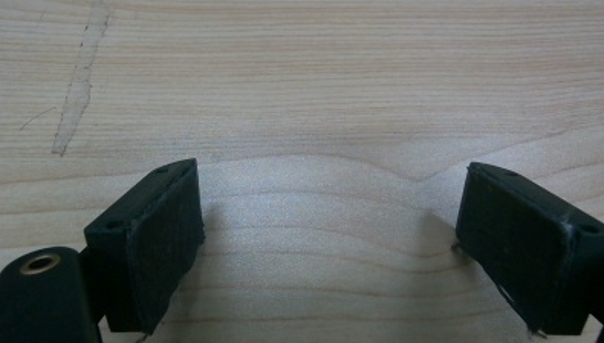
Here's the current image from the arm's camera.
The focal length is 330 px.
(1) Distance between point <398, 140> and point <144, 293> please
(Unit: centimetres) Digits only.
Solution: 8.9
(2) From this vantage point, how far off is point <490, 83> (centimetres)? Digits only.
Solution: 12.7
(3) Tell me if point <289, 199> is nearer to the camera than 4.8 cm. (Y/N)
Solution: N
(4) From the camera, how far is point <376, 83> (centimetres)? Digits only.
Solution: 12.6
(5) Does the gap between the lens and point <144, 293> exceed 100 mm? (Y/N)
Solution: N
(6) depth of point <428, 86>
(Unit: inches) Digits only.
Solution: 4.9
